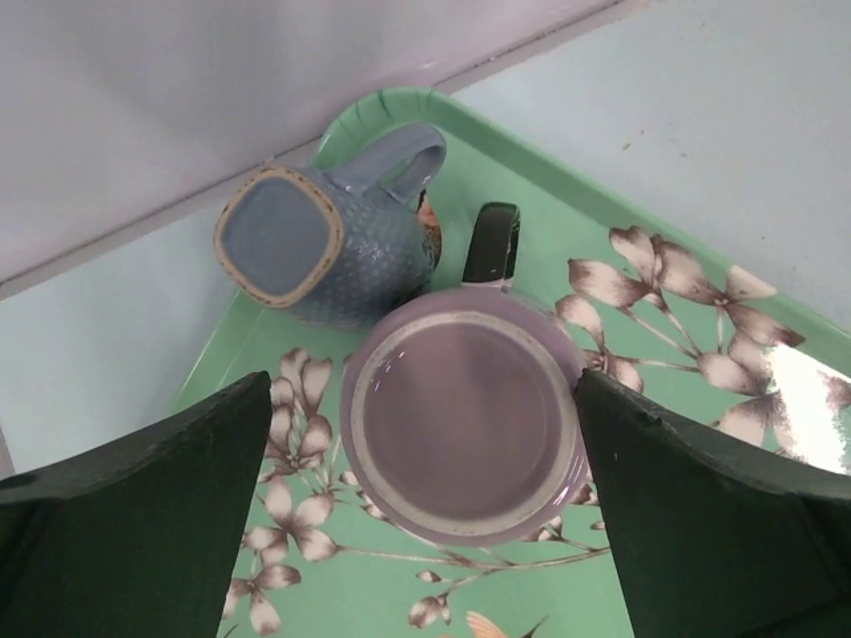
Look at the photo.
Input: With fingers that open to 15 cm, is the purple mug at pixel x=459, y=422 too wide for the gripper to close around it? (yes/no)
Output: No
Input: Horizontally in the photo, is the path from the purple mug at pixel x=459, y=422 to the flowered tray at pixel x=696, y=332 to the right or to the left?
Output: Right
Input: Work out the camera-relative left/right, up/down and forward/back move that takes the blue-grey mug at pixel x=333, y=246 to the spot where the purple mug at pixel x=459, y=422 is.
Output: Right by 4.0 cm, down by 5.5 cm, back by 0.4 cm
